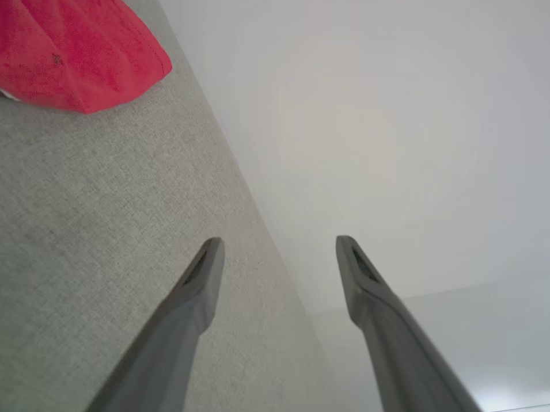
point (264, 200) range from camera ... 65.4 cm
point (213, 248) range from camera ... 9.8 cm
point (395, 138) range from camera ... 54.1 cm
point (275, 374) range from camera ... 33.0 cm
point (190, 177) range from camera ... 27.1 cm
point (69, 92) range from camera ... 14.5 cm
